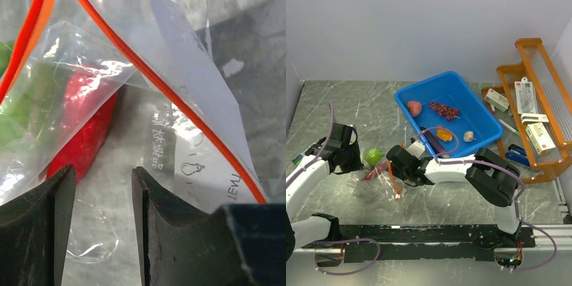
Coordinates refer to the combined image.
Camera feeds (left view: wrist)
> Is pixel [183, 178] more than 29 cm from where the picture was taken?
No
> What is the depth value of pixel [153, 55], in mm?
132 mm
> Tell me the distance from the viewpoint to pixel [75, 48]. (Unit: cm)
14.6 cm
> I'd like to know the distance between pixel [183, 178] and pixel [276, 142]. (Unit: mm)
47 mm
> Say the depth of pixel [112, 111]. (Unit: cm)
16.1 cm
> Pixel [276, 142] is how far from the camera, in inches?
4.7 in
